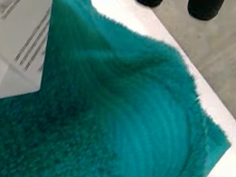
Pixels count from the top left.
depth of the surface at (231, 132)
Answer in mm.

around 568 millimetres

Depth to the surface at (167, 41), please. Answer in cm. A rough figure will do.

around 65 centimetres

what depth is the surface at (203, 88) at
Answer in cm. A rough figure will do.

around 62 centimetres

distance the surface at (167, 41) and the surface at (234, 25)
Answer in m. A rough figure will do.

around 0.12 metres

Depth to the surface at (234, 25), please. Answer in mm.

around 667 millimetres

